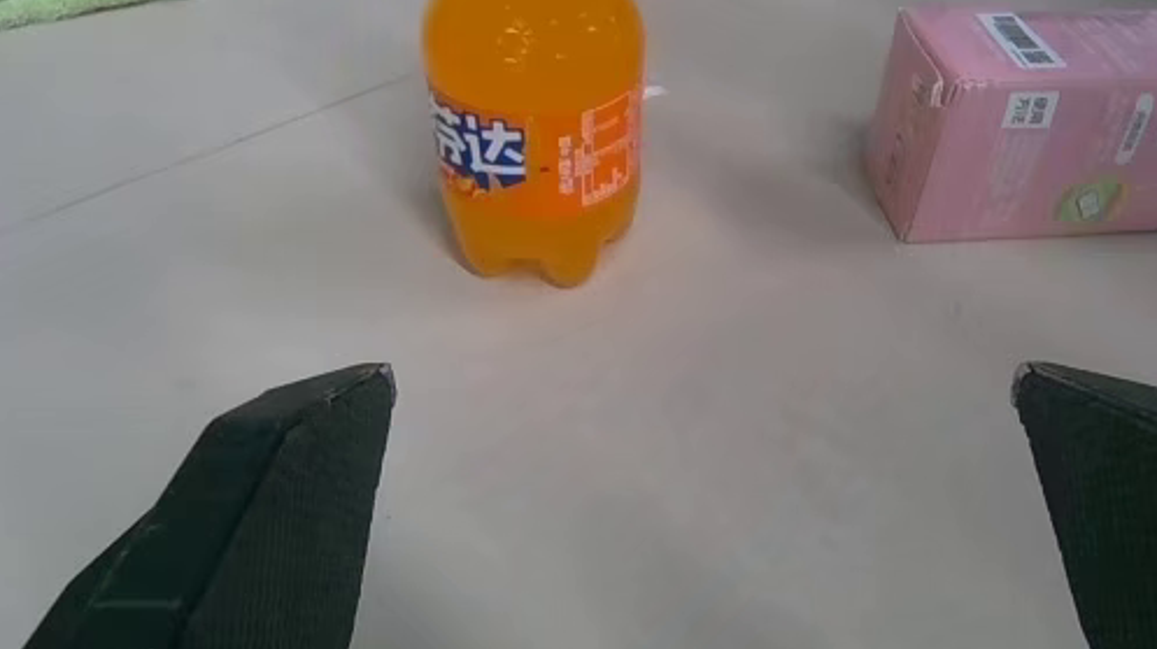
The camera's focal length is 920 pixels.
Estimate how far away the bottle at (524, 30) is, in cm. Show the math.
True span ~ 5.4 cm
Edge pixels: (422, 32), (643, 29)
Span in the image = sqrt((643 - 422)**2 + (32 - 29)**2) = 221 px
Distance = focal length * true span / span in the image = 920 * 5.4 / 221 = 22.5 cm
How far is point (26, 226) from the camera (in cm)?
28.7
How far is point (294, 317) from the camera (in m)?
0.258
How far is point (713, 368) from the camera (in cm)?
24.4
